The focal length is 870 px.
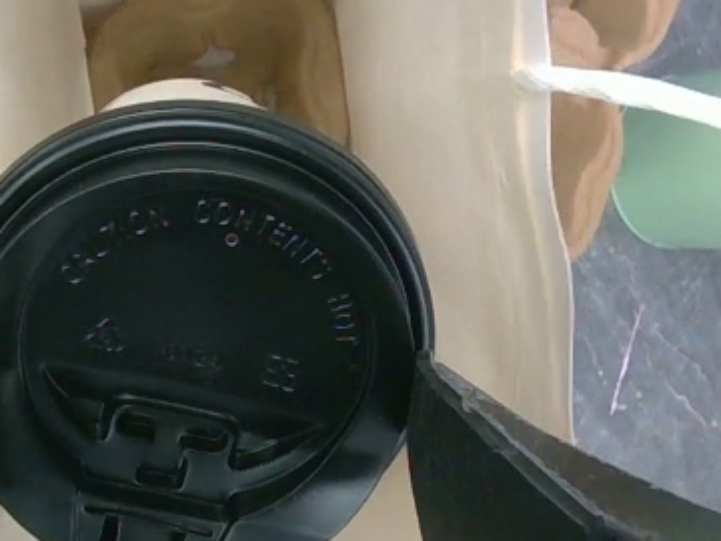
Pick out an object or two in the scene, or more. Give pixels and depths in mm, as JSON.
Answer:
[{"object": "takeout coffee", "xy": [187, 329], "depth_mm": 140}]

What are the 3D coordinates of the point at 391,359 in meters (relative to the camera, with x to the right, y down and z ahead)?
(0.005, 0.015, 0.147)

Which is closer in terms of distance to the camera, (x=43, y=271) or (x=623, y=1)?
(x=43, y=271)

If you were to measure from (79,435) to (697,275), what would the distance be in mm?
528

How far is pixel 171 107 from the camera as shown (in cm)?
13.3

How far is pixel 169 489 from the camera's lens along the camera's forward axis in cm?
14.6

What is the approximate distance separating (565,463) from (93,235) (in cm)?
7.5

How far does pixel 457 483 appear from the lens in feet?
0.400

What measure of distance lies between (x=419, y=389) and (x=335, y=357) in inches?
0.57

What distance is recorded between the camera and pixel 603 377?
0.568 metres

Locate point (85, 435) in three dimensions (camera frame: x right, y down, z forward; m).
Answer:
(-0.047, 0.028, 0.141)

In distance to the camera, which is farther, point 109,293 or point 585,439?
point 585,439

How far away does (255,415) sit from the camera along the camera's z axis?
14.6 cm

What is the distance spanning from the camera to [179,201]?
0.132m

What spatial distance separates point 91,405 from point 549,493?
79 mm

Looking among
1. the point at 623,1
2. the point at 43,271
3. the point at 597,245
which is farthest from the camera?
the point at 597,245

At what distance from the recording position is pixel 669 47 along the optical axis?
57.6cm

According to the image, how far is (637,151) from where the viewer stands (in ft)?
1.771
